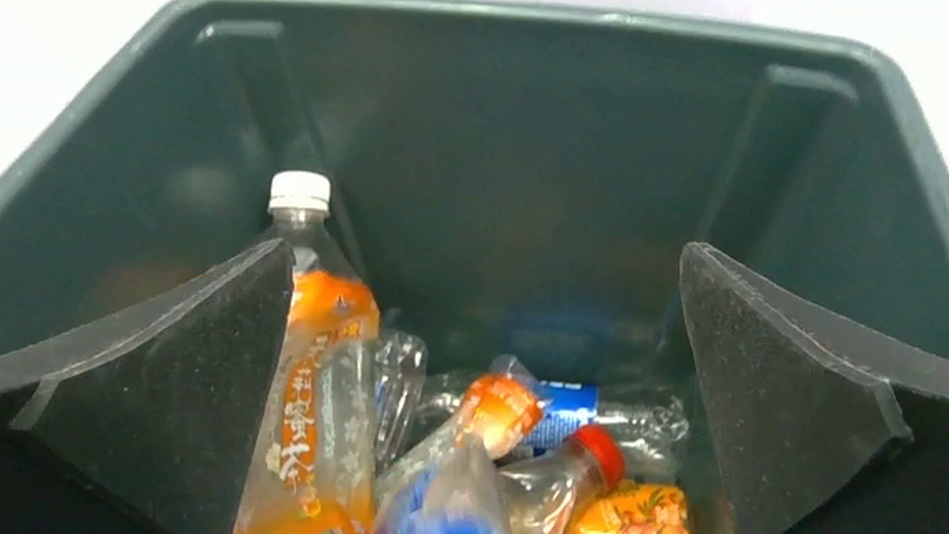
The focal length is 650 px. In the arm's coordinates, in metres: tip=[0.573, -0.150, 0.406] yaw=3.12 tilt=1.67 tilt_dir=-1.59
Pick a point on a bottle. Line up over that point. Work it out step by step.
Bottle: pixel (304, 516)
Spot straight below the gripper: (480, 532)
Offset right in the image ≈ -0.079 m
Offset up in the image ≈ 0.006 m
Image right, in the arm's axes = (cos(yaw), sin(yaw)) = (cos(3.12), sin(3.12)) = (-1.000, 0.022)
Image up, in the arm's axes = (-sin(yaw), cos(yaw)) = (-0.022, -1.000)
Move = offset right * image right + offset up * image up = -0.079 * (-1.000, 0.022) + 0.006 * (-0.022, -1.000) = (0.079, -0.008) m
Goal = tip + move = (0.573, -0.150) + (0.079, -0.008) = (0.652, -0.158) m
Distance to move = sqrt(0.079^2 + (-0.008)^2) = 0.079 m
Lined up to begin with (within 0.02 m)? 0.079 >= 0.02, so no
